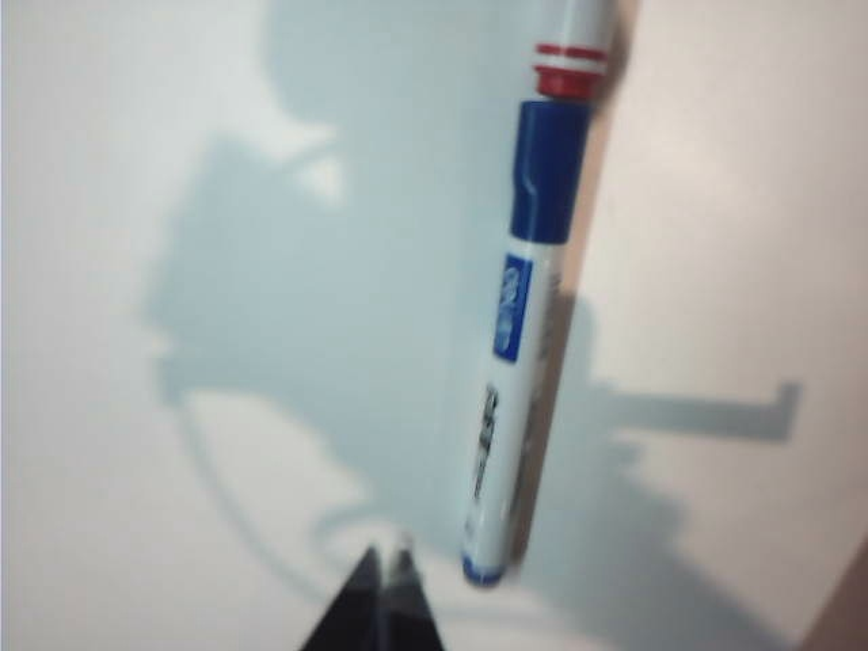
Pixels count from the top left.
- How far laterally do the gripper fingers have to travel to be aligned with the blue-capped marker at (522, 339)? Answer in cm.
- Just about 2.8 cm to the right.
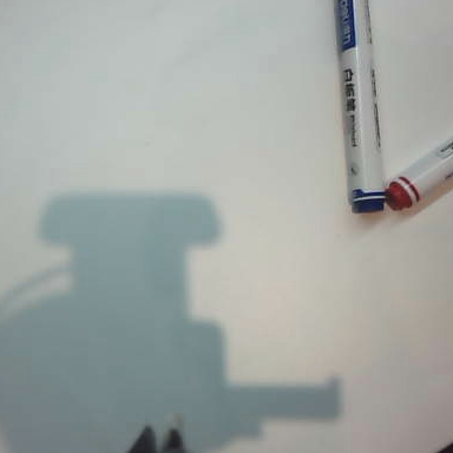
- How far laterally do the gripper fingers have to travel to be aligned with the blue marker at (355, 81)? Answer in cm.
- Just about 7.8 cm to the right.
